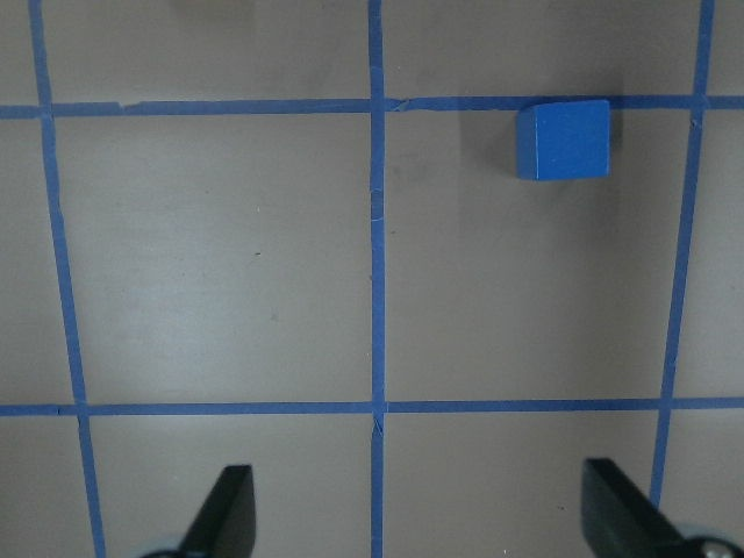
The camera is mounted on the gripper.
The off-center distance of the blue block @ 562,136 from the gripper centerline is 4.4 inches to the right.
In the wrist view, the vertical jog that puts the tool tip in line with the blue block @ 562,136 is 5.3 inches up.
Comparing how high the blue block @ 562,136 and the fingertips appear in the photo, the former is higher.
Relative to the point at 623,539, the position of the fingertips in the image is higher.
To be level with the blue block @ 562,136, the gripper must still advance 8.2 inches.
